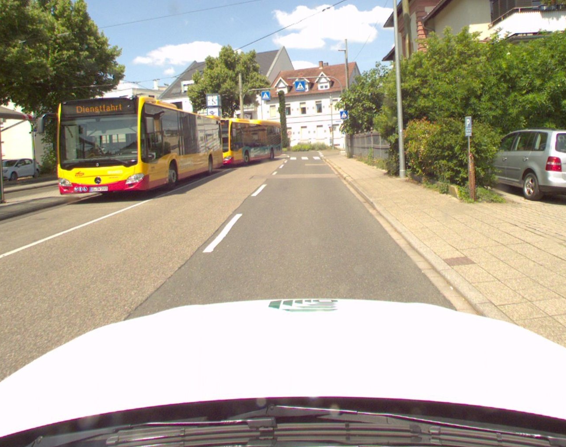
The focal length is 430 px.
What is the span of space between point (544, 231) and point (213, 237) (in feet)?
16.0

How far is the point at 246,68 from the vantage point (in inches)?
1651

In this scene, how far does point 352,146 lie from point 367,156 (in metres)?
6.93

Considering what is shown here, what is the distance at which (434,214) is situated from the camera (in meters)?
7.79

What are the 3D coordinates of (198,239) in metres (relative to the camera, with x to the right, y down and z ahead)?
(-1.36, 0.22, 7.10)

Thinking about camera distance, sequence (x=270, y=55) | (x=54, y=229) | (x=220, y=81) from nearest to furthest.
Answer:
(x=54, y=229), (x=220, y=81), (x=270, y=55)

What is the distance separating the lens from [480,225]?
22.0 feet

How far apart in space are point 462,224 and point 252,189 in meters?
7.94

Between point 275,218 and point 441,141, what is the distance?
14.4 ft

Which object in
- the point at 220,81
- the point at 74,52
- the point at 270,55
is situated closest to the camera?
the point at 74,52

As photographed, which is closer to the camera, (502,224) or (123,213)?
(502,224)

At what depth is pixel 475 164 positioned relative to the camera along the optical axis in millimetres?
9774

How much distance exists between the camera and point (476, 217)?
728cm

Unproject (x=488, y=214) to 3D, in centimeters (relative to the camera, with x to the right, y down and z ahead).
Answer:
(360, -16, 742)

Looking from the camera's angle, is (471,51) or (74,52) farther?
(74,52)

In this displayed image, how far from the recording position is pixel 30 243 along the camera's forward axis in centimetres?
746

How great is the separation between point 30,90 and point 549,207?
34.4 metres

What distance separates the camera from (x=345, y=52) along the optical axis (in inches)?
1315

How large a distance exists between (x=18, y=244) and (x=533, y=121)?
44.1ft

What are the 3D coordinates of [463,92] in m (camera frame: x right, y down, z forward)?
(5.48, -3.88, 12.25)

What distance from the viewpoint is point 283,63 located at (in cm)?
6975

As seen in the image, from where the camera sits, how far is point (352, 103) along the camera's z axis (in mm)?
26280
